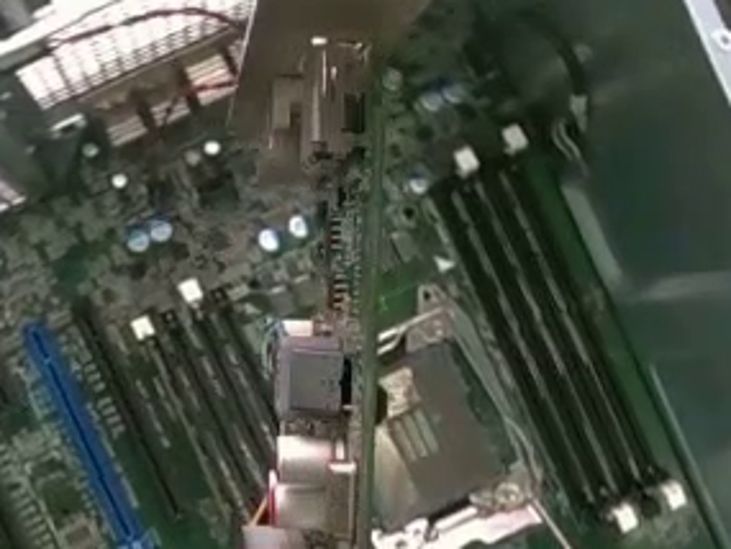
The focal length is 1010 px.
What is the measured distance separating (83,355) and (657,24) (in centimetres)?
22.7

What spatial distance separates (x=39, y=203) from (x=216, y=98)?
0.258 feet

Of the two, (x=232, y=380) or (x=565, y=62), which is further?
(x=232, y=380)

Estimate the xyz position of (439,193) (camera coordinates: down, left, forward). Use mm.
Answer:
(-30, -27, 400)

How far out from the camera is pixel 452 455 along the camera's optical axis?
0.39m

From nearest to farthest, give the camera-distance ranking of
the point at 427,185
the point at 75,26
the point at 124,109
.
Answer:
the point at 75,26
the point at 124,109
the point at 427,185

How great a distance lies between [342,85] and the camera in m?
0.13

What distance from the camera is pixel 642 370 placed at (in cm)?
40.6

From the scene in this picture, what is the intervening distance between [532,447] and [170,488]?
0.14 meters

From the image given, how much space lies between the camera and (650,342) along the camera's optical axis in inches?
15.59

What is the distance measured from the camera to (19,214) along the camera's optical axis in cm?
37.8

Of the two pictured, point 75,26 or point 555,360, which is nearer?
point 75,26

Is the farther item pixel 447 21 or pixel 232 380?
pixel 447 21

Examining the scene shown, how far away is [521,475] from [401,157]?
0.13 m

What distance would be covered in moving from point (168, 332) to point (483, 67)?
0.16 m

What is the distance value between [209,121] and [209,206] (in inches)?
1.26

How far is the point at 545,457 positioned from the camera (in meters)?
0.40

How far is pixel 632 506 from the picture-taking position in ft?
1.28

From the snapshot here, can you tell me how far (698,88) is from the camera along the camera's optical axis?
277 mm

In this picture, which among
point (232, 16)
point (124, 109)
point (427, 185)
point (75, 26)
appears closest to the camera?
point (75, 26)

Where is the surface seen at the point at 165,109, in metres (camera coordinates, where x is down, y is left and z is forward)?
(-0.061, 0.074, 0.374)

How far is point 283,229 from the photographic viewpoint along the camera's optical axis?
1.285 ft

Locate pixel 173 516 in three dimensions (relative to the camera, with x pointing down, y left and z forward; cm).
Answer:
(9.1, 7.2, 36.8)
